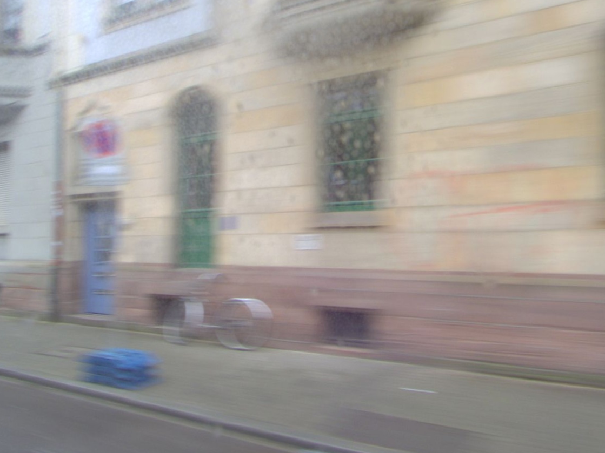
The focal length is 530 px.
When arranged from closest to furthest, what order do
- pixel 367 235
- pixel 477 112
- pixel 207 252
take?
pixel 477 112, pixel 367 235, pixel 207 252

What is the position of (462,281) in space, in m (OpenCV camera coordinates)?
(1.86, 0.61, 6.19)

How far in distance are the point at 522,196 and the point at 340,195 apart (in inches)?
210

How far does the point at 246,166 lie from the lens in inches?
315

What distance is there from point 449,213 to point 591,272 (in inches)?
64.1

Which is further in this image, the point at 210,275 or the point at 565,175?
the point at 210,275

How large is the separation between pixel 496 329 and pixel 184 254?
5.18 m

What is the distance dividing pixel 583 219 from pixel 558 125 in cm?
100

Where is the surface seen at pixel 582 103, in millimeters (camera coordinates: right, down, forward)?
(2955, -1246, 5677)

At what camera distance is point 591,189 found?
559 cm

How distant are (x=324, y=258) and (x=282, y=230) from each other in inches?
31.2

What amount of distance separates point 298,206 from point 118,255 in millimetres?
3719

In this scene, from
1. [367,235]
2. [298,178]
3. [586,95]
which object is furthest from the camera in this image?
[298,178]

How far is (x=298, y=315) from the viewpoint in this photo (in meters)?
7.35

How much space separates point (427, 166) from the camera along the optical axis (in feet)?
21.4

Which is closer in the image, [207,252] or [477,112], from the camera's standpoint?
[477,112]

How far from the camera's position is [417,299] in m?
6.46

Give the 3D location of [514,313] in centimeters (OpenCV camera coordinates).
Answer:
(234, 93, 587)

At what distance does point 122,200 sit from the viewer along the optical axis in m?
9.49

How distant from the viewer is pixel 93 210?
34.2 feet

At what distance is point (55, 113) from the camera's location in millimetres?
10687

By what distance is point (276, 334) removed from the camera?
24.7 ft

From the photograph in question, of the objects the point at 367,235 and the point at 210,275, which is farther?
the point at 210,275
